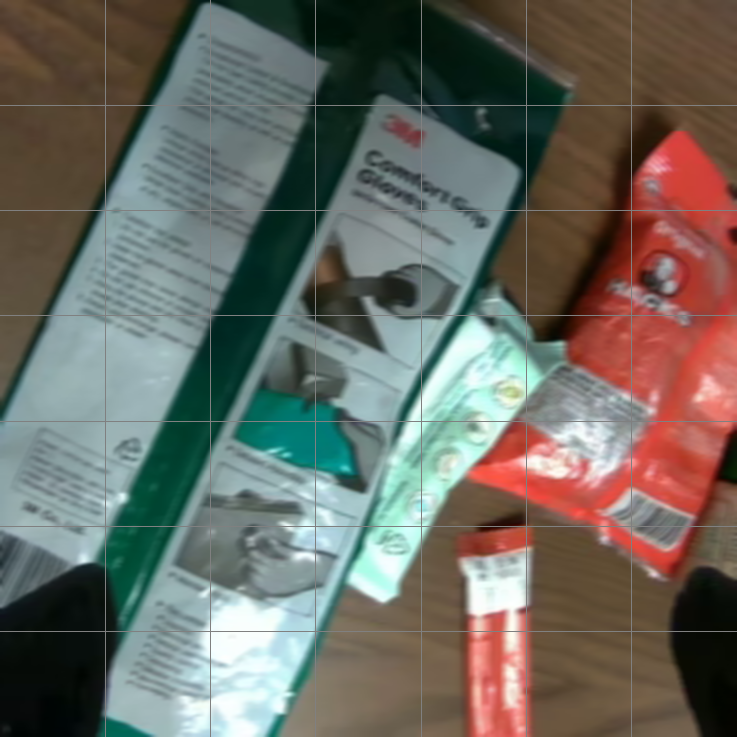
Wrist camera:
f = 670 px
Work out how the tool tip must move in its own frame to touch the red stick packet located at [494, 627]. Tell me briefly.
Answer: 4.6 centimetres right, 15.6 centimetres down and 14.0 centimetres forward to get there.
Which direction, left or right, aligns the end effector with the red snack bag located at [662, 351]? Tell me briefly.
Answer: Right, as far as I can tell.
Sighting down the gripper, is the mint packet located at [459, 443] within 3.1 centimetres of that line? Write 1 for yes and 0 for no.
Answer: 0
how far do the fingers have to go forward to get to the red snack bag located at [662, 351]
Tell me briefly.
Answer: 16.8 centimetres along the approach axis.
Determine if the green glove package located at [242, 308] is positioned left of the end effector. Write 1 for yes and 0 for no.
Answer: 1
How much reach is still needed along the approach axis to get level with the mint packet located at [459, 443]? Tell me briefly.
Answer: Still 14.7 centimetres.
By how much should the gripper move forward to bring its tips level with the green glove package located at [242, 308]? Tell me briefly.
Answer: 14.5 centimetres.
